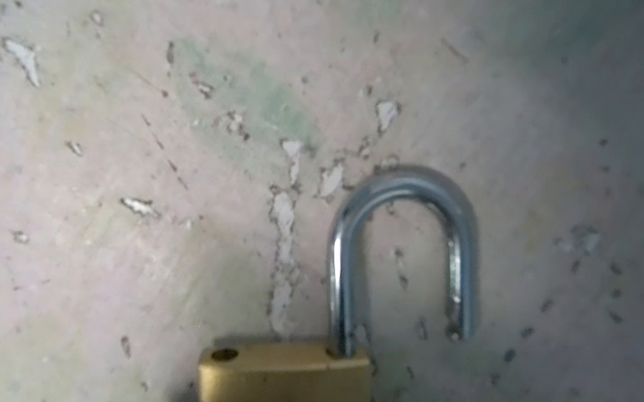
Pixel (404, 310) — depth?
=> 9.5 centimeters
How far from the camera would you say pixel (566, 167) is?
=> 9.2 centimeters
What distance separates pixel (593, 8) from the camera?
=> 8.7 centimeters
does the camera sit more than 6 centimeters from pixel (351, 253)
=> yep
